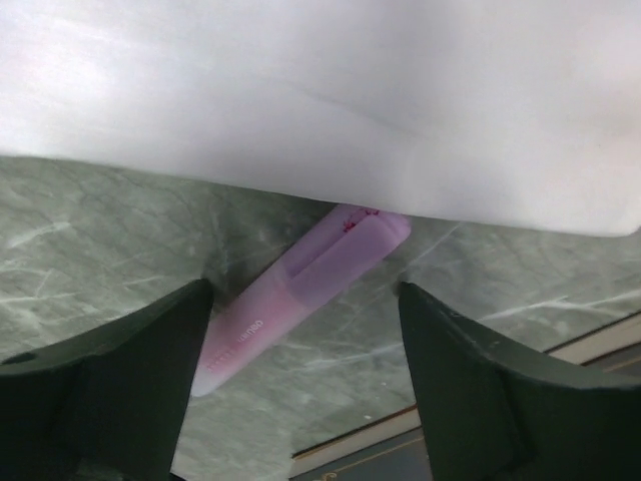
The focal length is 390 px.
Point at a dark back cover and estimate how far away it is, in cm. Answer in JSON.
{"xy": [399, 458], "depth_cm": 19.7}
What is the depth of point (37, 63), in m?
0.080
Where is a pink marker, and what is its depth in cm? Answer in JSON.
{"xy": [353, 239], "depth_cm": 12.3}
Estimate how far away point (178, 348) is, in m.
0.117
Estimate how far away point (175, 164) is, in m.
0.094
